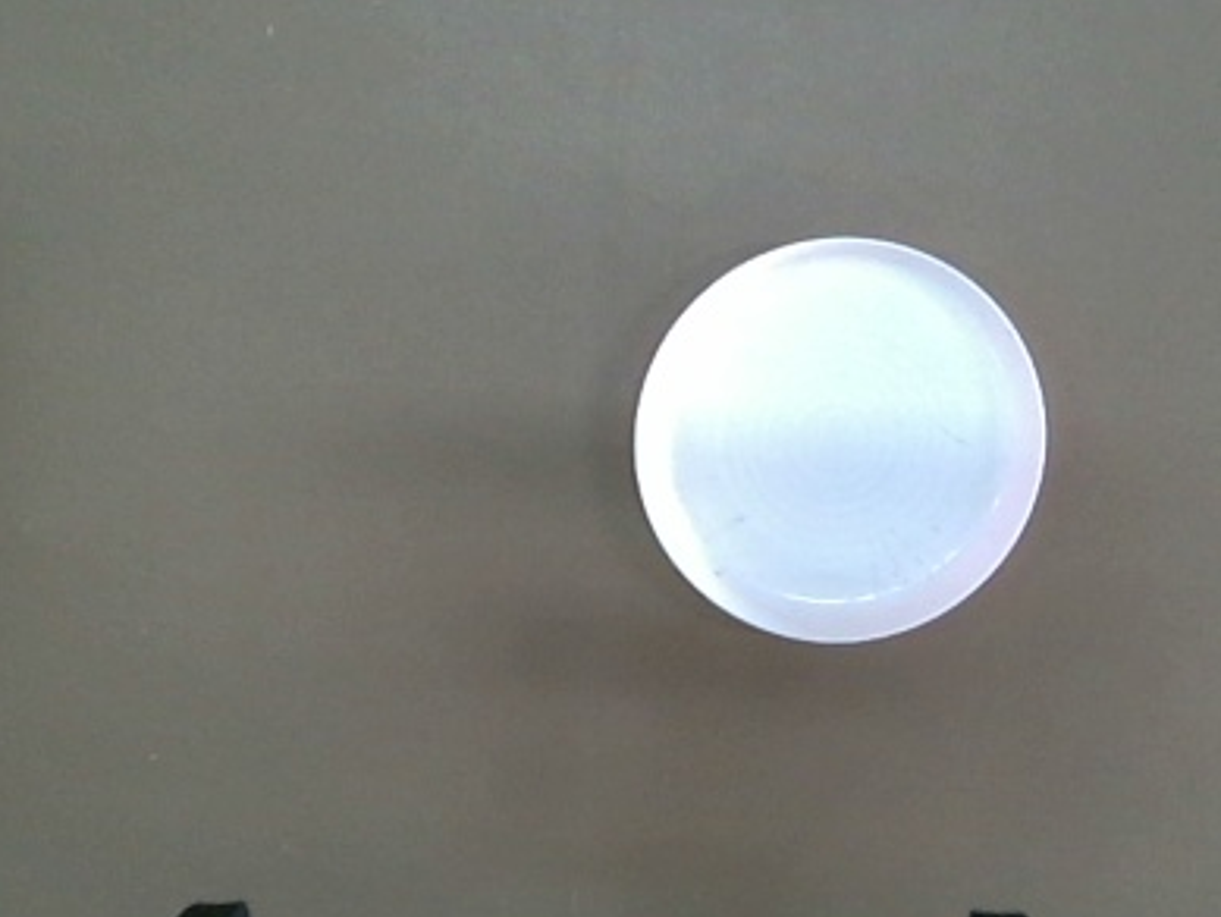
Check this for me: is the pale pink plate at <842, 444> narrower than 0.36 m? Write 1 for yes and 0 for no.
1
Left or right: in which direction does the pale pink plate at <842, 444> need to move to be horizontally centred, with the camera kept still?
left
